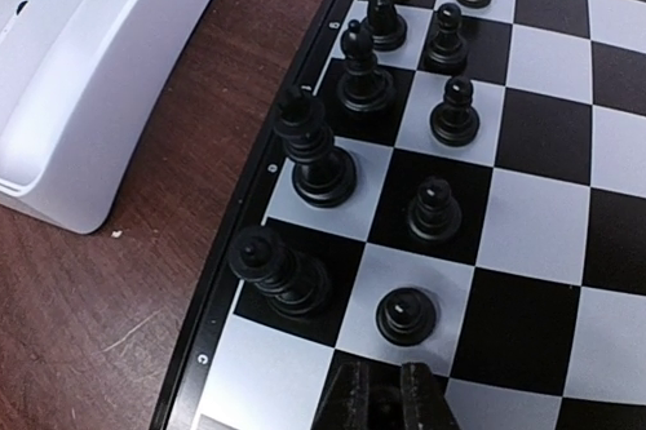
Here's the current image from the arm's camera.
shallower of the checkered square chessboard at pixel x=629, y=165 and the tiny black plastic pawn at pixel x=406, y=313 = tiny black plastic pawn
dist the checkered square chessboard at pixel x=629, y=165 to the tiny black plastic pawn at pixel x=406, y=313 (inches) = 3.4
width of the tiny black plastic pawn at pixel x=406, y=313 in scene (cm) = 1.5
